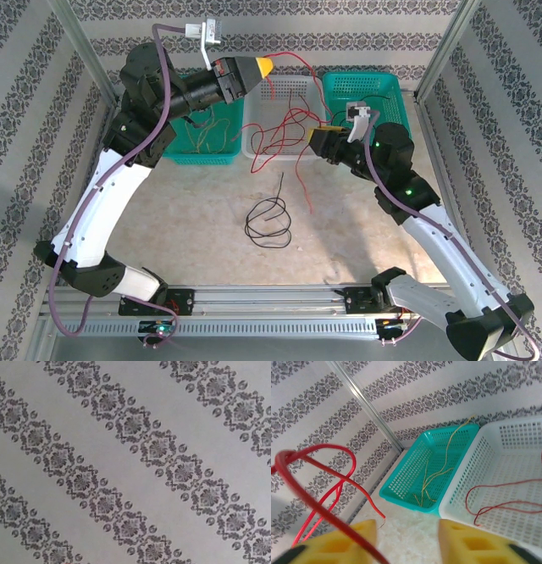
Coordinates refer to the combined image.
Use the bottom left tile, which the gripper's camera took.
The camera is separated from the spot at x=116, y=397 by 70.9 cm.
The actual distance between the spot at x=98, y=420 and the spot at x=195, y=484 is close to 20.1 cm.
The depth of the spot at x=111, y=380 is 71.1 cm.
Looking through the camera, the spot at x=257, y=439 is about 67.7 cm away.
